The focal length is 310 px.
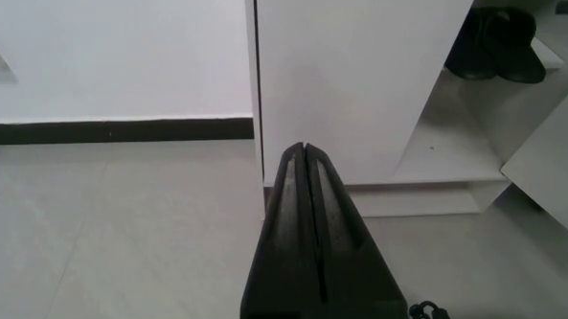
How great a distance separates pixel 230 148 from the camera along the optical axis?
2.821 feet

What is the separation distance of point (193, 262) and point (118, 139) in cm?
42.3

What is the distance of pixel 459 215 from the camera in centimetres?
76.4

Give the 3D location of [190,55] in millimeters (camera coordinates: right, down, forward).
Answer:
(-213, -235, 699)

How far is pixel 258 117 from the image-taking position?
0.472 metres

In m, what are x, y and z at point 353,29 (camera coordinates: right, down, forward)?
(0.085, -0.161, 0.389)

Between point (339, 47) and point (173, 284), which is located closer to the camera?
point (339, 47)

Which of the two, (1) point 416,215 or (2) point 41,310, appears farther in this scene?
(1) point 416,215

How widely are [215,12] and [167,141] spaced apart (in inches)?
15.13

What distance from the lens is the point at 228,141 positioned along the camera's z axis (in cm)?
87.3

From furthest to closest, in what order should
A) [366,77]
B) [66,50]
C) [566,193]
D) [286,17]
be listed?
[66,50] > [566,193] > [366,77] > [286,17]

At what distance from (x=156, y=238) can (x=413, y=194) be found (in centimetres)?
61.5

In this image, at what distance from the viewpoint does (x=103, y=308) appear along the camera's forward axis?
592 millimetres

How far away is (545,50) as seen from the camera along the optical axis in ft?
1.786

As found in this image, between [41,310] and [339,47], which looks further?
[41,310]

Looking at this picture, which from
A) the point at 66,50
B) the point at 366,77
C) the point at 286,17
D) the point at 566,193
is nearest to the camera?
the point at 286,17

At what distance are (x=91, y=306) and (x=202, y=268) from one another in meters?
0.224

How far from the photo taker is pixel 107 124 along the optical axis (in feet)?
2.650

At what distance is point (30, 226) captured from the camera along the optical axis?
0.693m

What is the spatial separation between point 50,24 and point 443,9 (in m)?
0.726

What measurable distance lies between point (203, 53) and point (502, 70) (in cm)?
57.3

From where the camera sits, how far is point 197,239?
2.269 feet

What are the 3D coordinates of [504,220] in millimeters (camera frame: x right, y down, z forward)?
(539, 151, 760)
